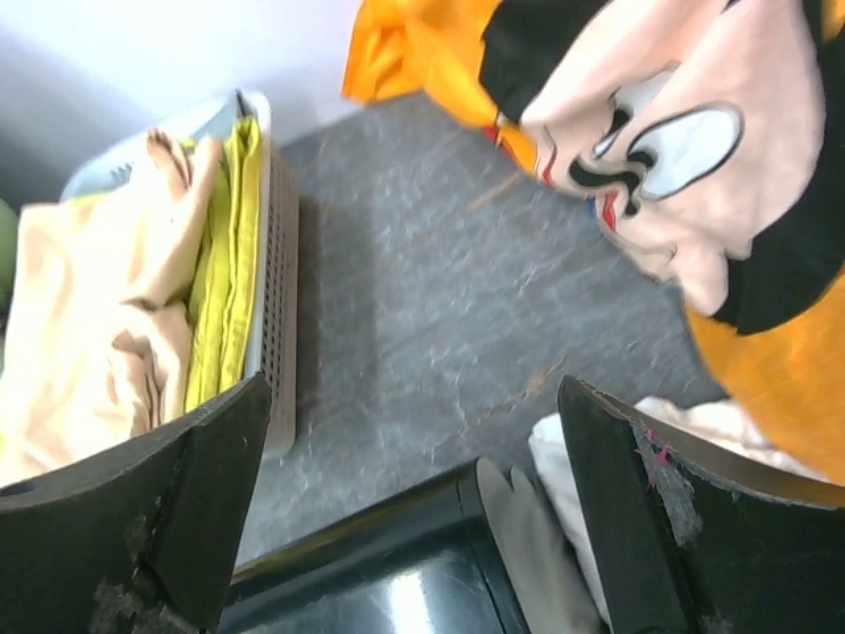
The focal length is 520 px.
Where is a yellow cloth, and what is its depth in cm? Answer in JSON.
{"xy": [221, 300], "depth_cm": 36.2}
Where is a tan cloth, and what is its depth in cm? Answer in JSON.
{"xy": [95, 337], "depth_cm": 39.9}
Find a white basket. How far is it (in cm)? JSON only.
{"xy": [273, 344], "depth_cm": 41.1}
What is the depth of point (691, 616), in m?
0.08
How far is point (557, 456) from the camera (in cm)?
31.6
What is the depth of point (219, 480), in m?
0.11
